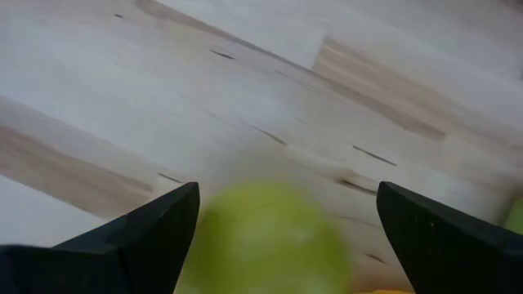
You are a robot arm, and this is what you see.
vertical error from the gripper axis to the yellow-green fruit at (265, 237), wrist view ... Down: 4 centimeters
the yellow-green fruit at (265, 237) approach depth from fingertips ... 3 centimeters
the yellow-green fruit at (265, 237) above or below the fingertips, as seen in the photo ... Below
